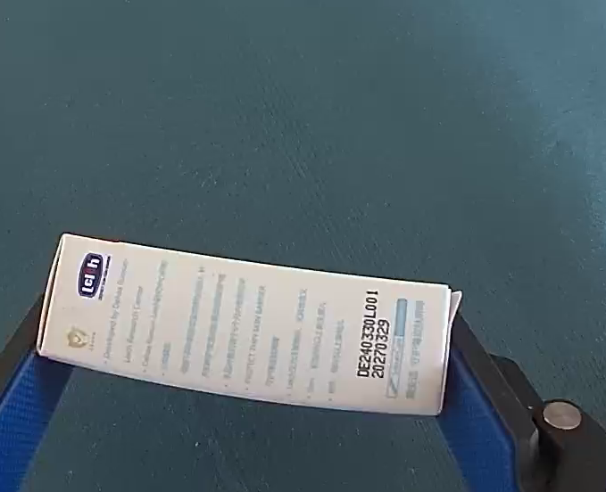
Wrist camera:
Q: Which of the spot at x=37, y=414 and the spot at x=221, y=53 is at the greater distance from the camera?
A: the spot at x=221, y=53
Q: Camera distance of the spot at x=485, y=376?
A: ~0.093 m
Q: How much extra depth does the spot at x=7, y=201 have over the spot at x=63, y=331?
A: ~0.088 m
Q: How far away does the spot at x=299, y=80 sit from the point where this was shot?
A: ~0.215 m
Q: How far is the spot at x=244, y=69 from me, looking through this camera?
A: ~0.213 m
Q: What distance is there between the spot at x=37, y=414 and the spot at x=485, y=376?
A: ~0.080 m
